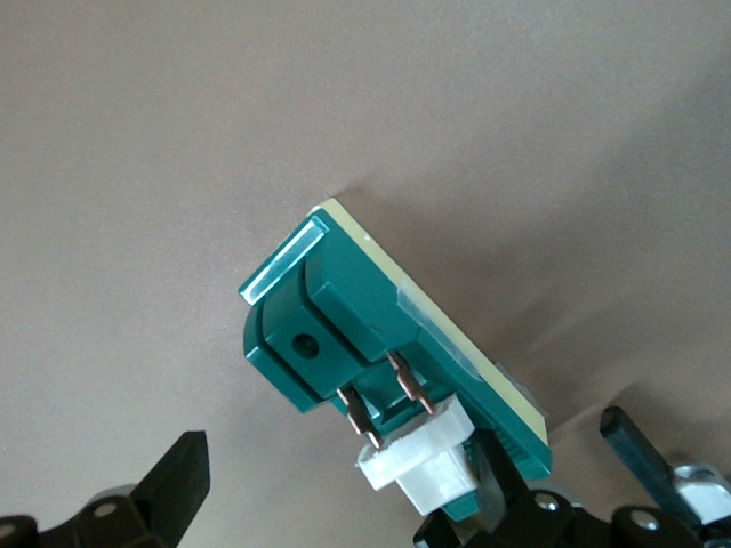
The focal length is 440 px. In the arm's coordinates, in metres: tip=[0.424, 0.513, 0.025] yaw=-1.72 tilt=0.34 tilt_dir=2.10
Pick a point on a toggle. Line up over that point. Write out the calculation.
Toggle: pixel (426, 466)
Where the gripper would land: (358, 397)
Gap right in the picture ~ 0.034 m
Gap up in the picture ~ 0.009 m (as if seen from straight overhead; perspective puts the point's pixel below the landing spot)
Picture right, in the arm's axes = (cos(yaw), sin(yaw)) = (cos(-1.72), sin(-1.72)) = (-0.149, -0.989)
Picture up, in the arm's axes = (-sin(yaw), cos(yaw)) = (0.989, -0.149)
Move = gap right * picture right + gap up * picture up = 0.034 * (-0.149, -0.989) + 0.009 * (0.989, -0.149) = (0.004, -0.035) m
Target = tip + move = (0.424, 0.513) + (0.004, -0.035) = (0.428, 0.478) m
Length of the move = sqrt(0.004**2 + (-0.035)**2) = 0.035 m
Already lined up (within 0.02 m)? 0.035 >= 0.02, so no
